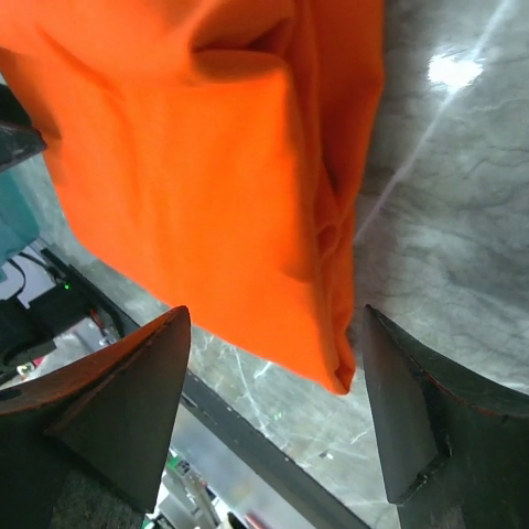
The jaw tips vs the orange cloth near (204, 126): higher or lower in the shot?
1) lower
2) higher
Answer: 1
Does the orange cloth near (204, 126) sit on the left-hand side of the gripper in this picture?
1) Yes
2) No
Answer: 1
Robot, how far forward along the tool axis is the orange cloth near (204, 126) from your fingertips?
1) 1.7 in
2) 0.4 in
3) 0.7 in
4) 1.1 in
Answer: 1
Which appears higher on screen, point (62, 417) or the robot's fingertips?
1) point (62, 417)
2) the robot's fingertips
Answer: 2
